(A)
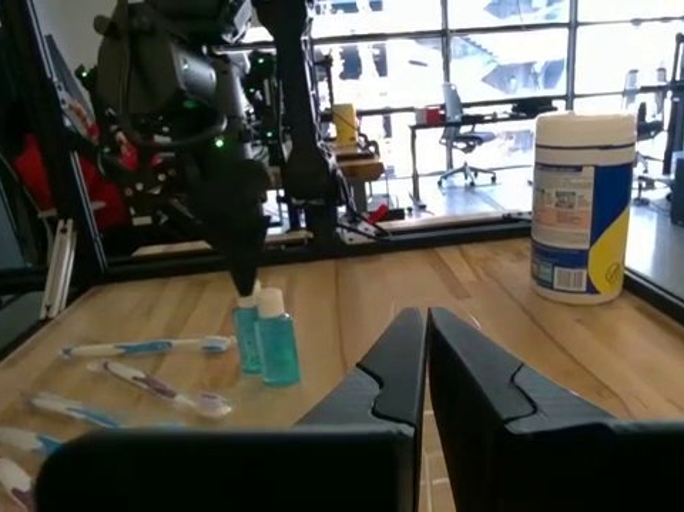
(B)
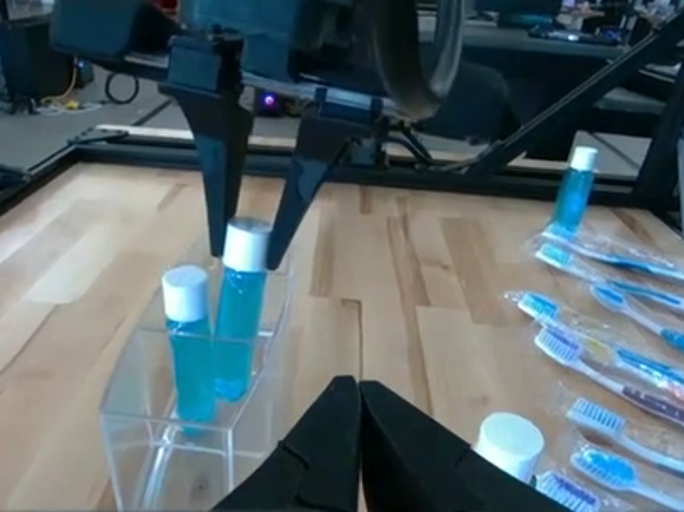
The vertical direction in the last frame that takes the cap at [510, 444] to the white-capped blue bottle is up.
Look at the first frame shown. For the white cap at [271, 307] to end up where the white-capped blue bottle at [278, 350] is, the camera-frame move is 0.3cm right, 3.9cm down and 1.4cm forward.
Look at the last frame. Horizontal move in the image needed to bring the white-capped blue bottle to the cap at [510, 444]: right.
